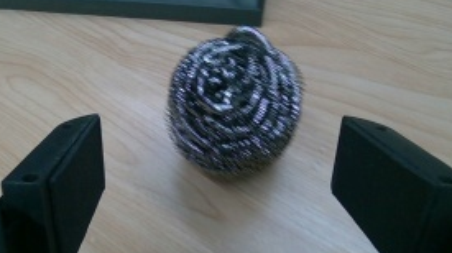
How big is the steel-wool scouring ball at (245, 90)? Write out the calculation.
Actual size ≈ 5.5 cm
Endpoints: (182, 154), (282, 54)
Size in the image = √((282 - 182)² + (154 - 54)²) = 141 px
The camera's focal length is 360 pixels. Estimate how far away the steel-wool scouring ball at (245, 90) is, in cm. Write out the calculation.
Distance = focal length × actual size / size in the image = 360 × 5.5 / 141 = 14.0 cm
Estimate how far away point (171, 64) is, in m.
0.21
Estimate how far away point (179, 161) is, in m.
0.17
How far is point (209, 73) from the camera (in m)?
0.14
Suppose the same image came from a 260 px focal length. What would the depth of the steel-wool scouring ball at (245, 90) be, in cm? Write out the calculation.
Distance = focal length × actual size / size in the image = 260 × 5.5 / 141 = 10.1 cm
